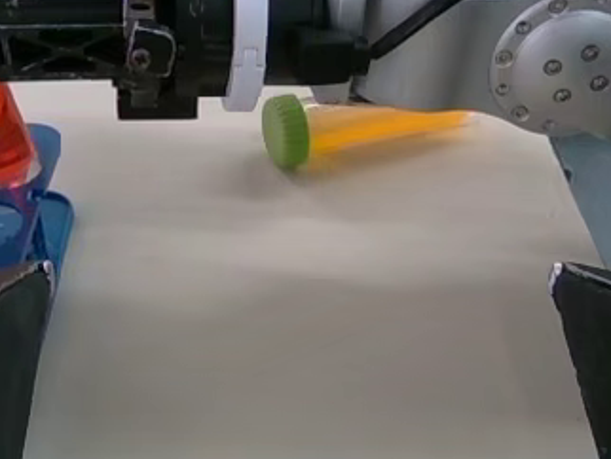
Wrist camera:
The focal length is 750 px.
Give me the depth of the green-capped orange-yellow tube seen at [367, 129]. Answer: about 375 mm
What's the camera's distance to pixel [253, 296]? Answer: about 304 mm
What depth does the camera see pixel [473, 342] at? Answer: about 288 mm
